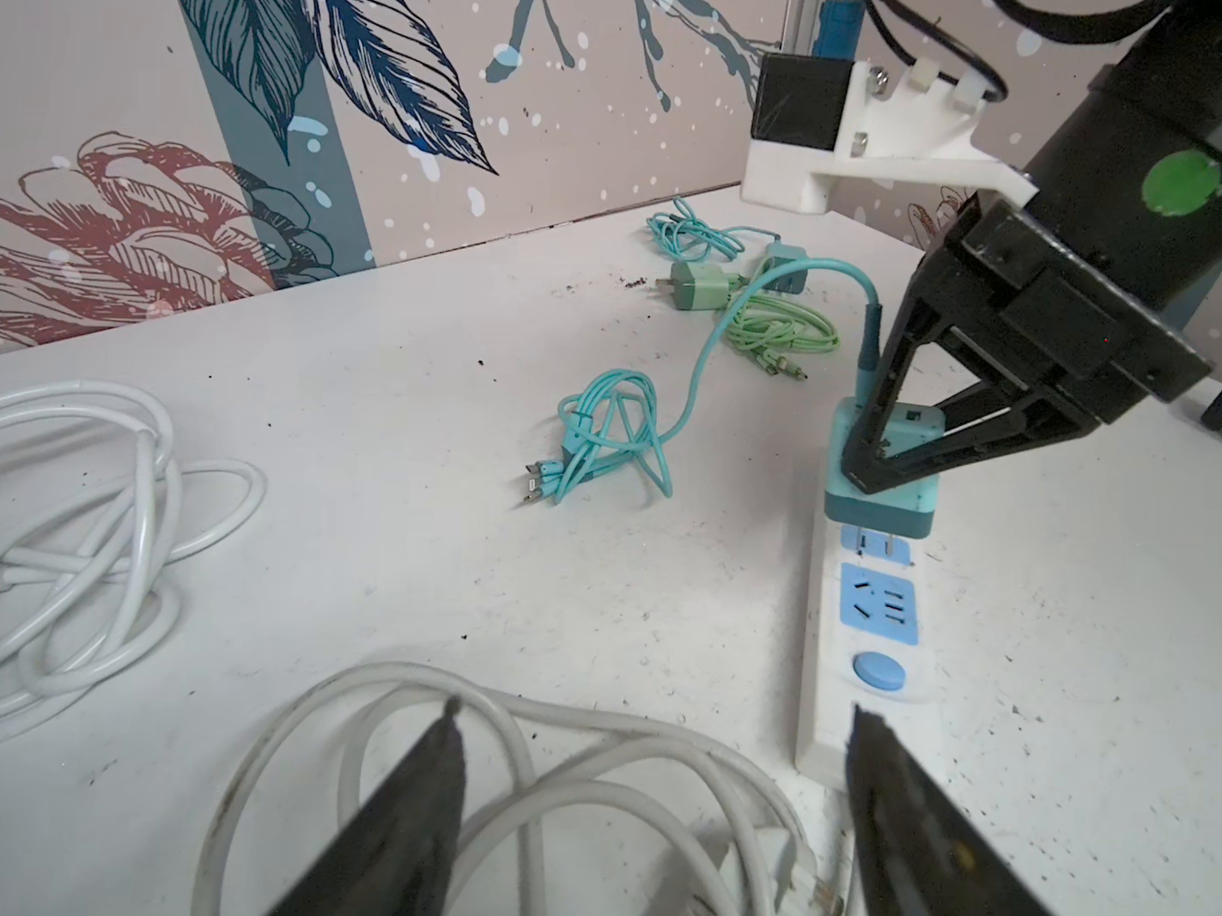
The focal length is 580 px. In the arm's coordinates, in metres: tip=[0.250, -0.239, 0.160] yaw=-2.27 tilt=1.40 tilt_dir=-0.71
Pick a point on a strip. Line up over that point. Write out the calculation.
Strip: pixel (864, 618)
Going straight down, the gripper lands: below the image
Error right in the image ~ 0.107 m
Error up in the image ~ 0.111 m
Image right, in the arm's axes = (cos(yaw), sin(yaw)) = (cos(-2.27), sin(-2.27)) = (-0.644, -0.765)
Image up, in the arm's axes = (-sin(yaw), cos(yaw)) = (0.765, -0.644)
Move = error right * image right + error up * image up = 0.107 * (-0.644, -0.765) + 0.111 * (0.765, -0.644) = (0.016, -0.153) m
Target = tip + move = (0.250, -0.239) + (0.016, -0.153) = (0.266, -0.392) m
Length of the move = sqrt(0.016**2 + (-0.153)**2) = 0.154 m
Lined up before moving (within 0.02 m)? 0.154 >= 0.02, so no
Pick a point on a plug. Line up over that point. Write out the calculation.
Plug: pixel (896, 506)
Going straight down, the gripper lands: below the image
Error right in the image ~ 0.101 m
Error up in the image ~ 0.113 m
Image right, in the arm's axes = (cos(yaw), sin(yaw)) = (cos(-2.27), sin(-2.27)) = (-0.644, -0.765)
Image up, in the arm's axes = (-sin(yaw), cos(yaw)) = (0.765, -0.644)
Move = error right * image right + error up * image up = 0.101 * (-0.644, -0.765) + 0.113 * (0.765, -0.644) = (0.021, -0.150) m
Target = tip + move = (0.250, -0.239) + (0.021, -0.150) = (0.271, -0.389) m
Length of the move = sqrt(0.021**2 + (-0.150)**2) = 0.151 m
Lined up before moving (within 0.02 m)? 0.151 >= 0.02, so no
